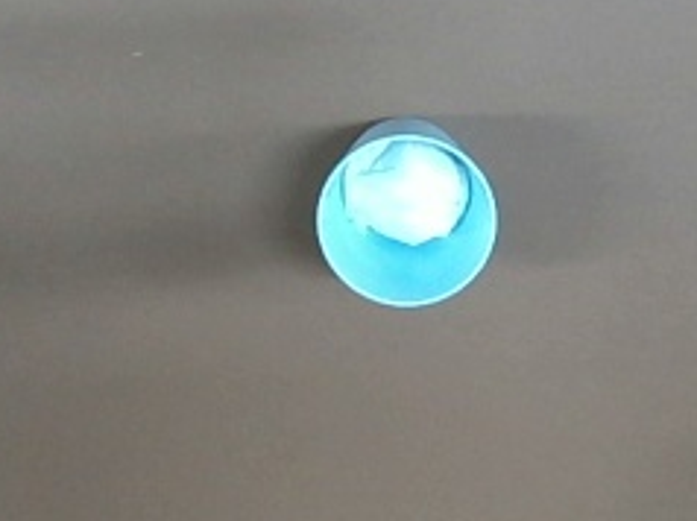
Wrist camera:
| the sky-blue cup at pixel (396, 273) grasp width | 8.6 cm |
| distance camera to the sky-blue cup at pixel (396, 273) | 53.0 cm |
